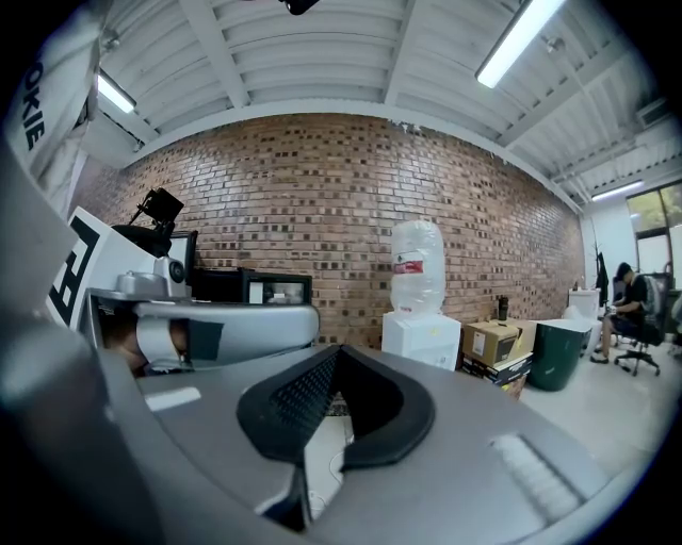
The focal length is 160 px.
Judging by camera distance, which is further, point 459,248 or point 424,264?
point 459,248

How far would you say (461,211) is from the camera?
3.607 feet

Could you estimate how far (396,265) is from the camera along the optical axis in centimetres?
74.9

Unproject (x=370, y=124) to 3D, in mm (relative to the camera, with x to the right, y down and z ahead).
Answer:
(242, -1251, 1095)

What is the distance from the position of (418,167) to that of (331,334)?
1.410 metres

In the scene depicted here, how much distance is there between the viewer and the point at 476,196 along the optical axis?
3.685 ft

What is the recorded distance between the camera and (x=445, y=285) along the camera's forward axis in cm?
105.2

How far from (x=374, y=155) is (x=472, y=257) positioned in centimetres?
110.8

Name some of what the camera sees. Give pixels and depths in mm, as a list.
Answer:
- dispenser [421, 339]: 594 mm

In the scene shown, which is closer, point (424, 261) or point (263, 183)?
point (424, 261)

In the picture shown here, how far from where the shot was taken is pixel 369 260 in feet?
3.358

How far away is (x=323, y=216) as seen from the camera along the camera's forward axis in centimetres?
102.2

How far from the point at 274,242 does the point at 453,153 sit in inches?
68.61

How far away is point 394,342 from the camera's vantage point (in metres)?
0.671

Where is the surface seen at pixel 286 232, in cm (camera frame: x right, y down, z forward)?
(-36.4, -24.0, 100.3)

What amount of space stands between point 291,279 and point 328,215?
503mm

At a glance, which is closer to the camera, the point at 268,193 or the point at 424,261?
the point at 424,261

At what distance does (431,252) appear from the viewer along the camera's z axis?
65.2 cm
